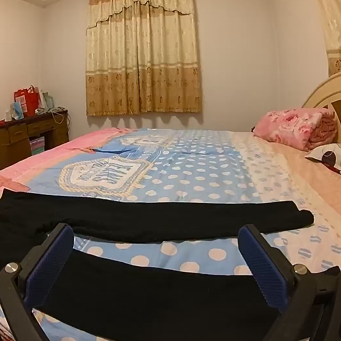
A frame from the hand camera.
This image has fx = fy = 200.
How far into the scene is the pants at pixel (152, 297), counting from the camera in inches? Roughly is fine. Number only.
10
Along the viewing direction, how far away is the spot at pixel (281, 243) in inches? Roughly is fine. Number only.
13
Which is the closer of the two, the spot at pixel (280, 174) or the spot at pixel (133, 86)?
spot at pixel (280, 174)
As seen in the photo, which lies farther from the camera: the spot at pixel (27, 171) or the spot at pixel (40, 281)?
spot at pixel (27, 171)
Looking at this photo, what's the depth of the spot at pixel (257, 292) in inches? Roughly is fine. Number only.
9
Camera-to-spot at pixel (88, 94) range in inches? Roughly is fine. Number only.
93
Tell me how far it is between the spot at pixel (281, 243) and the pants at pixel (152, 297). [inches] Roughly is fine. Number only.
10
